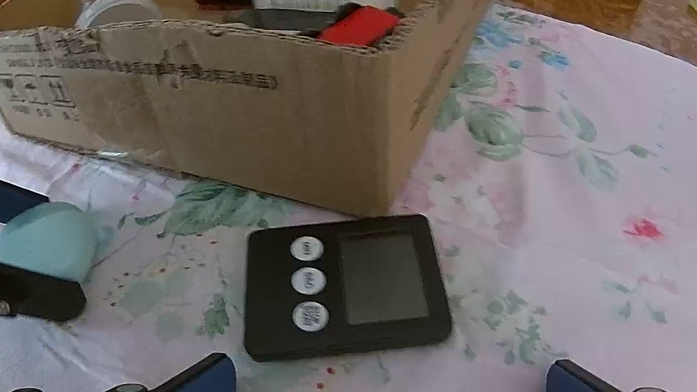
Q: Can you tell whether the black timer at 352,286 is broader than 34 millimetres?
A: Yes
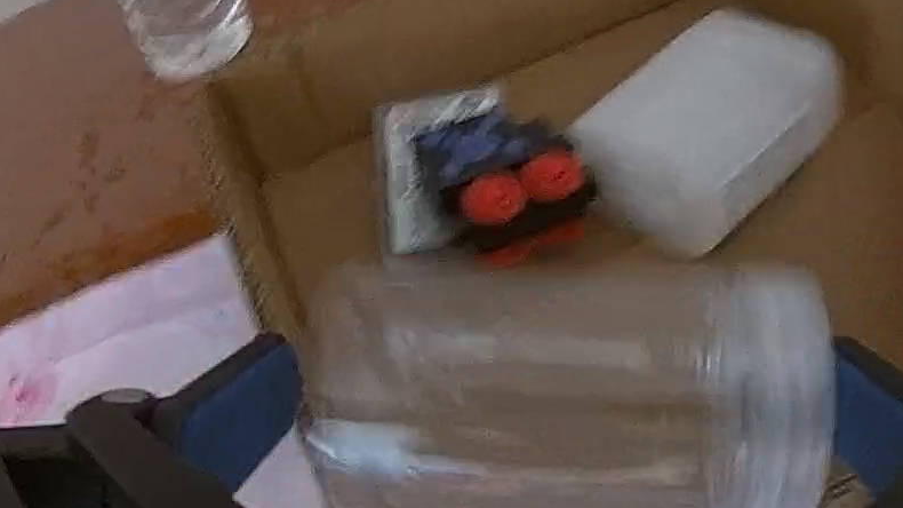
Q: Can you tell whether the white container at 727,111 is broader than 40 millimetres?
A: Yes
